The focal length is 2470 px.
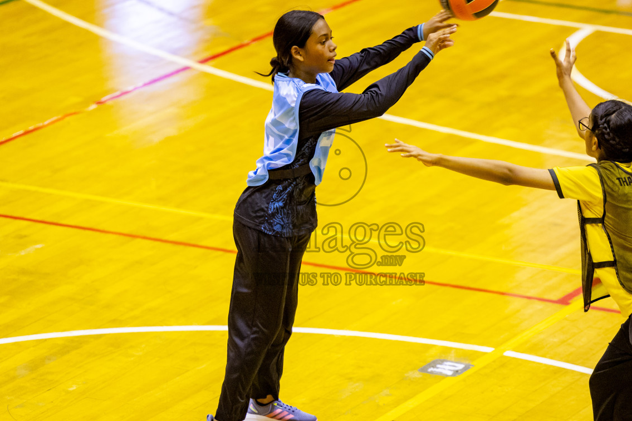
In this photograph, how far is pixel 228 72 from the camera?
21.1 meters

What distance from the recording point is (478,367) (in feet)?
42.4

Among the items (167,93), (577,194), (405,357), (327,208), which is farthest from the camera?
(167,93)

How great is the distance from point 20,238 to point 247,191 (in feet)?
16.8

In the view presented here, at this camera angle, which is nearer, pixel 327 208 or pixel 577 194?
pixel 577 194

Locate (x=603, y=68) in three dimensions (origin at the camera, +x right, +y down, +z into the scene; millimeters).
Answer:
(2387, -1180, 20489)

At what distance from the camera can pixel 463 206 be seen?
16507mm

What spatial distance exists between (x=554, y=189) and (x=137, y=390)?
3903 millimetres

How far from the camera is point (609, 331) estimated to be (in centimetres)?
1351

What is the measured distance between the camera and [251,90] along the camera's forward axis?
66.8ft

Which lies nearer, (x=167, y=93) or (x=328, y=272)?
(x=328, y=272)

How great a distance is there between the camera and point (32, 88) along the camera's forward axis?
20.6 meters

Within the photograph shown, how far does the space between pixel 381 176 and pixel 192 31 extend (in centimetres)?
596

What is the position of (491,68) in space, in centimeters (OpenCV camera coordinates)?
(148, -120, 2078)

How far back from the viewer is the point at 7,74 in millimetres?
21193

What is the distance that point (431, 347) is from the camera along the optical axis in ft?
43.9

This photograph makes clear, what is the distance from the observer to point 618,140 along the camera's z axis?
31.5 ft

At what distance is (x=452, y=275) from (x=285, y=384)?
7.87 feet

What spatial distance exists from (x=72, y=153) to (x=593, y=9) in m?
6.68

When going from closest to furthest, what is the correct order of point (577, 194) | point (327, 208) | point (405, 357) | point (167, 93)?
point (577, 194) → point (405, 357) → point (327, 208) → point (167, 93)

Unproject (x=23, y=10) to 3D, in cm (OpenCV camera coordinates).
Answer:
(-283, -193, 2391)

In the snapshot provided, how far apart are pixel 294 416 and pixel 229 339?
81 cm

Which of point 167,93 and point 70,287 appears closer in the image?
point 70,287
